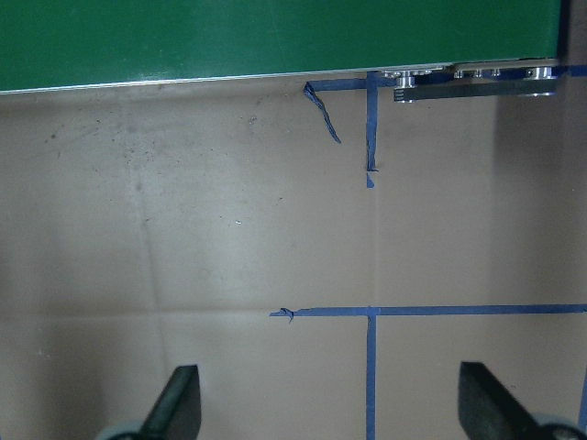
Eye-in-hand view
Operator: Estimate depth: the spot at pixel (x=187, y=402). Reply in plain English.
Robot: The spot at pixel (x=187, y=402) has a depth from the camera of 13.2 centimeters.
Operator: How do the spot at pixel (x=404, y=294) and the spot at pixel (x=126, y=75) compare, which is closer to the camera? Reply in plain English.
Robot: Between the spot at pixel (x=404, y=294) and the spot at pixel (x=126, y=75), the lens is nearest to the spot at pixel (x=126, y=75).
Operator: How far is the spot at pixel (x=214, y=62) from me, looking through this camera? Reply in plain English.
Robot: In this image, the depth of the spot at pixel (x=214, y=62) is roughly 34.5 centimeters.
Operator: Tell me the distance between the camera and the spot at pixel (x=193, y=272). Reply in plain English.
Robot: The camera is separated from the spot at pixel (x=193, y=272) by 47.4 centimeters.
